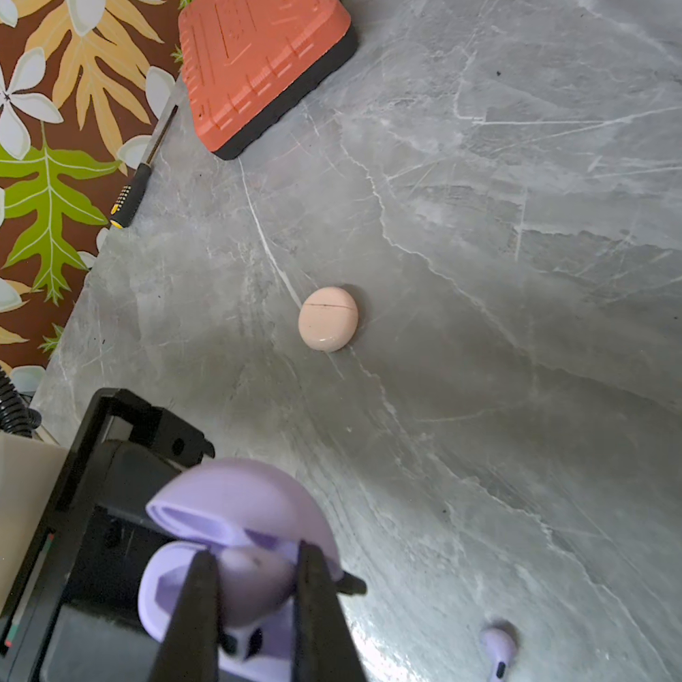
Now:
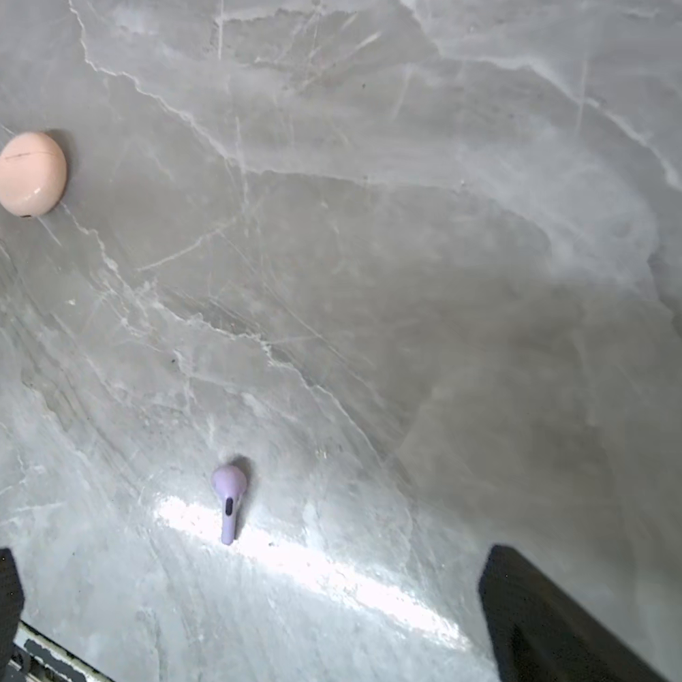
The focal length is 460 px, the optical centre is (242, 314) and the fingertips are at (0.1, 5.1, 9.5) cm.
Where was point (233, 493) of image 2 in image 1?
[504, 658]
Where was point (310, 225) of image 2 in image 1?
[604, 431]
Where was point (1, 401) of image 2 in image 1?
[275, 491]
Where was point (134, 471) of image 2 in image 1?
[395, 596]
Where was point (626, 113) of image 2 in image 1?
out of view
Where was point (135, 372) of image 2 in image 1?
[405, 509]
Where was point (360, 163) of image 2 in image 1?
[667, 388]
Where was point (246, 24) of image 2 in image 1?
[547, 237]
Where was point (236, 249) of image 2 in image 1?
[519, 430]
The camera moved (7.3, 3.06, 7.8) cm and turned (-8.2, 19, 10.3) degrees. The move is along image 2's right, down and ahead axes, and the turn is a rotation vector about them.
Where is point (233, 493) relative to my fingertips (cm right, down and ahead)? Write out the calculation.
In image 1: (504, 658)
Lens distortion: small
With the camera's turn undone = (504, 658) rotated by (8.2, -19, -10.3) degrees = (356, 502)
Shift in x = 356 - 233 = 123 px
Pixels from centre = 356 - 242 = 114 px
Depth = (focal length × move right - pixels from centre × move ahead) / shift = (460 × 7.3 - 114 × 7.8) / 123 = (3358 - 889.2) / 123 = 2468.8 / 123 = 20.1 cm
Right of the camera ≈ -0.4 cm
Down from the camera ≈ 7.3 cm
From the fingertips = (right, down, depth) - fingertips = (-0.4, 7.3, 20.1) - (0.1, 5.1, 9.5) = (-0.5, 2.2, 10.6) cm
Would the fingertips close on that exact spot? no
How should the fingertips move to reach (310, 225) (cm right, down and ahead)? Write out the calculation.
In image 1: (604, 431)
Lens distortion: small
With the camera's turn undone = (604, 431) rotated by (8.2, -19, -10.3) degrees = (406, 307)
Shift in x = 406 - 310 = 96 px
Pixels from centre = 406 - 242 = 164 px
Depth = (focal length × move right - pixels from centre × move ahead) / shift = (460 × 7.3 - 164 × 7.8) / 96 = (3358 - 1279.2) / 96 = 2078.8 / 96 = 21.7 cm
Right of the camera ≈ 3.2 cm
Down from the camera ≈ -3.9 cm
From the fingertips = (right, down, depth) - fingertips = (3.2, -3.9, 21.7) - (0.1, 5.1, 9.5) = (3.1, -9.0, 12.2) cm
Would the fingertips close on that exact spot? no
